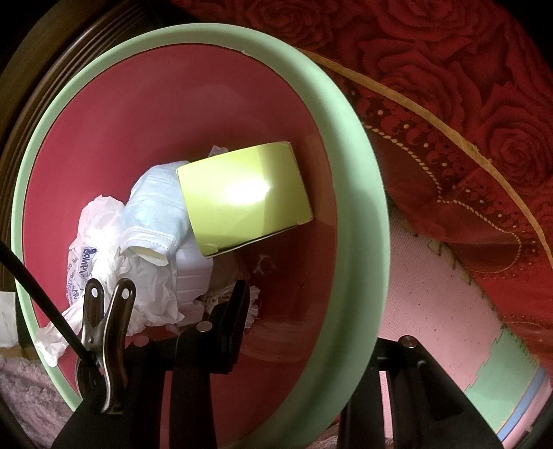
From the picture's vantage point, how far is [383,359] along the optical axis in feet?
0.22

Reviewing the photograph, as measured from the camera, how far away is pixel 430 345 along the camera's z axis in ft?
0.78

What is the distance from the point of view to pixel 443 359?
0.23m

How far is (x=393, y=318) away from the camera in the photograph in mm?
250

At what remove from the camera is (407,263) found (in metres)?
0.26

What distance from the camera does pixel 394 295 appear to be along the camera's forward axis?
254 millimetres

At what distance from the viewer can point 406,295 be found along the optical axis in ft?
0.83

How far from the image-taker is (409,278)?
0.834 feet

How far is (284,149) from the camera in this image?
0.336 ft
